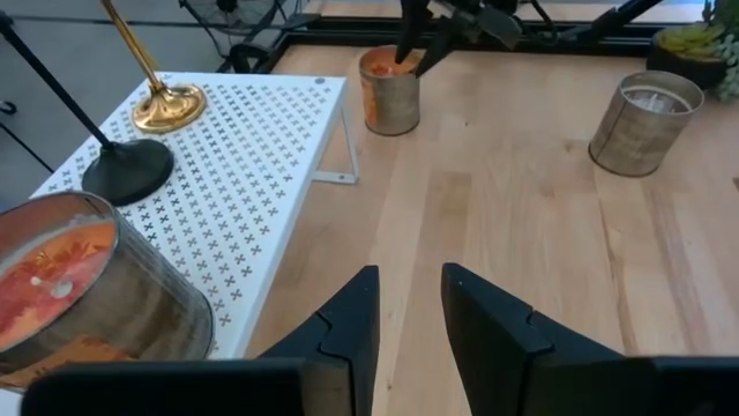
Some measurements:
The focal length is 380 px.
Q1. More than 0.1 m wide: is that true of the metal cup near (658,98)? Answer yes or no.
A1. no

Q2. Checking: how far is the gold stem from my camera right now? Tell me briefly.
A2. Maybe 0.313 m.

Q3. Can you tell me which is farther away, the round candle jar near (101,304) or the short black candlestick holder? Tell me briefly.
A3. The more distant is the short black candlestick holder.

